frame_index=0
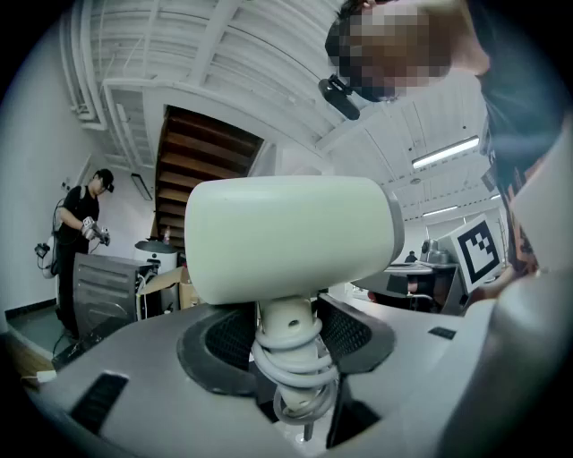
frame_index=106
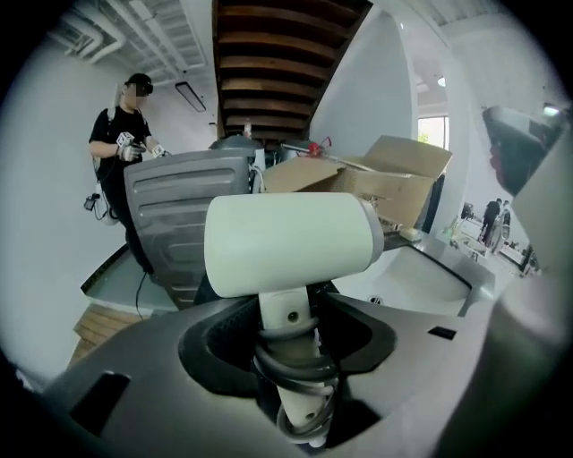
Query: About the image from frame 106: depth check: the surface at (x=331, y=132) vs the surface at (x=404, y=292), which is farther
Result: the surface at (x=331, y=132)
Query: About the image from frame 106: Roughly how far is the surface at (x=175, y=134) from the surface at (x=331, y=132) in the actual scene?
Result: 283 cm
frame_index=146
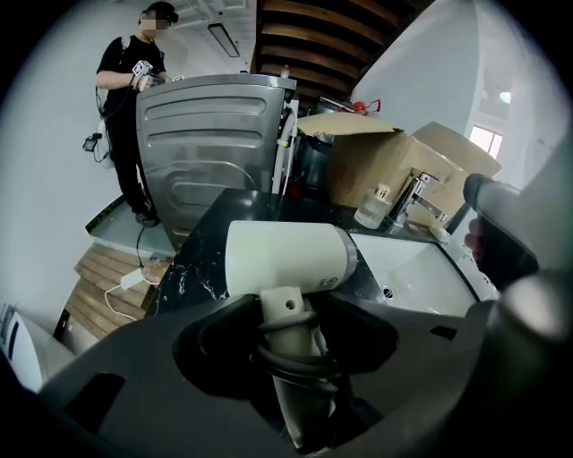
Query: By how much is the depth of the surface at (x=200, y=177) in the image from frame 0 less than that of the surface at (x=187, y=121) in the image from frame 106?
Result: 41 cm
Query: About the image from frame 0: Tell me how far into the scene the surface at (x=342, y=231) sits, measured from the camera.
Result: 6 cm
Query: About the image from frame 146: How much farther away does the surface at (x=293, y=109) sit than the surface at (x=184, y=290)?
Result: 22 cm
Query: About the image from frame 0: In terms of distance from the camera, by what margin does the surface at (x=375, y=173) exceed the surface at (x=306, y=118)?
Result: 91 cm
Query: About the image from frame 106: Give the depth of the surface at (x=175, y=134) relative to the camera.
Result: 184 cm
